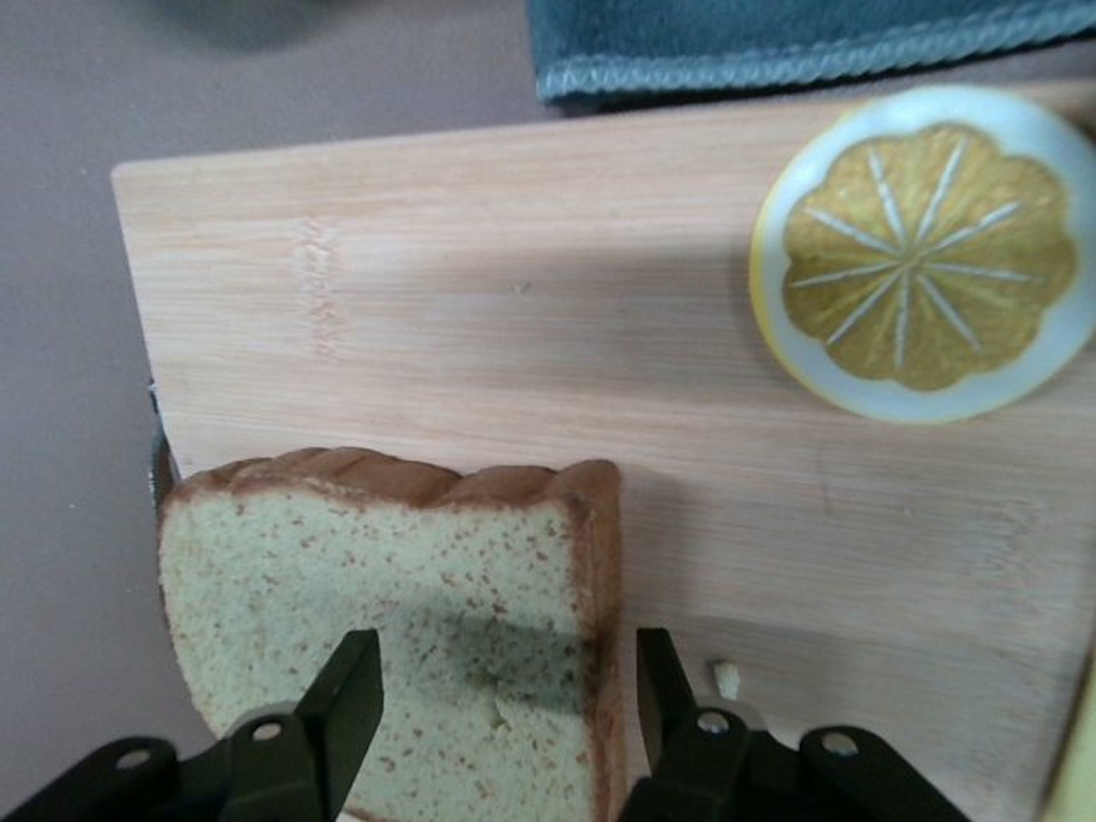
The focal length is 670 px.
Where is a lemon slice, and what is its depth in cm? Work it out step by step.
Position in the image: (922, 256)
Endpoints: (923, 88), (923, 422)
Size in the image = 422 − 88 = 334 px
Actual size ≈ 5.9 cm
Depth = focal length × actual size / size in the image = 670 × 5.9 / 334 = 11.8 cm
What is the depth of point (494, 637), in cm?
15.9
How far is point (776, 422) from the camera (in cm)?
13.7
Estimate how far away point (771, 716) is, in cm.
15.7
